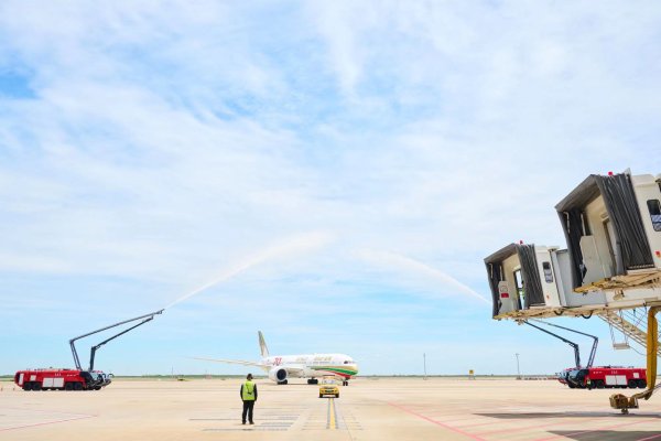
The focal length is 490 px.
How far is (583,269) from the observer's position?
19.1m

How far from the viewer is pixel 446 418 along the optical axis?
23.5 m

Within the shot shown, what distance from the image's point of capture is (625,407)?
997 inches

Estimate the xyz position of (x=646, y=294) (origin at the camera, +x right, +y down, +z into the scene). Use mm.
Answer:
(16847, 3969, 26297)

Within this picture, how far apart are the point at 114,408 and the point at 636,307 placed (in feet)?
103

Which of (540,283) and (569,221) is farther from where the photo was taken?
(540,283)

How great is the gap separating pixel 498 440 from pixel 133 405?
87.8ft

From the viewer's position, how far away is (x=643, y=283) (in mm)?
18359

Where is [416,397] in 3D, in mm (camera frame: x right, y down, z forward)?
(7537, 15410, 42938)

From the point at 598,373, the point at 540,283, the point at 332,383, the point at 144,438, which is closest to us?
the point at 144,438

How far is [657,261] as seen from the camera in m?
15.9

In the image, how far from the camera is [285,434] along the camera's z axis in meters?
17.2

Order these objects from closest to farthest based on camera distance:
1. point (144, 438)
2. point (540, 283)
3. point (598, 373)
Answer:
point (144, 438), point (540, 283), point (598, 373)

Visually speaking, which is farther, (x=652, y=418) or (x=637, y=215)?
(x=652, y=418)

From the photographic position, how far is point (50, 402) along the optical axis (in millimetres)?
36594

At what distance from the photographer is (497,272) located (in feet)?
99.5

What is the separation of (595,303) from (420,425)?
13517 millimetres

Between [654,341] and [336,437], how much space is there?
15.5 meters

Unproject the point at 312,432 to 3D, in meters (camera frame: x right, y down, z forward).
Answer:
(-0.66, 7.65, 17.77)

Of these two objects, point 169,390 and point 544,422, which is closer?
point 544,422

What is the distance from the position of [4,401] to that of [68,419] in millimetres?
19409

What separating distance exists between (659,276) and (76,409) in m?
31.0

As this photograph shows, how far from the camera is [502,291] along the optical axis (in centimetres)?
2959
